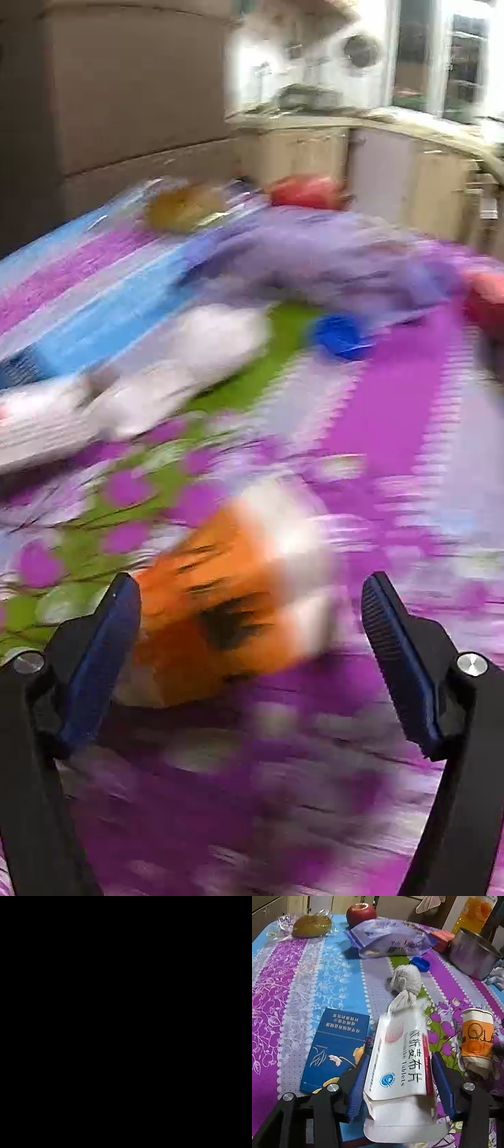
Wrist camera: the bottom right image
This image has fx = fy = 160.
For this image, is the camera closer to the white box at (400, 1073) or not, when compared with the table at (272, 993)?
yes

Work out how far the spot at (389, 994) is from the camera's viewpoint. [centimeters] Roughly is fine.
Estimated at 23 centimeters.

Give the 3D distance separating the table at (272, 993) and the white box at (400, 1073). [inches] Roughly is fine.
Around 8 inches, point to point.

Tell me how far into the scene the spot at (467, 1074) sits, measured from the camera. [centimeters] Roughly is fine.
I'd say 17 centimeters.

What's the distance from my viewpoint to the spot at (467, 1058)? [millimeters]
Roughly 169 millimeters from the viewpoint.

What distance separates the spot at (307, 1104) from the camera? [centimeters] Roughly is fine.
The camera is 7 centimeters from the spot at (307, 1104).

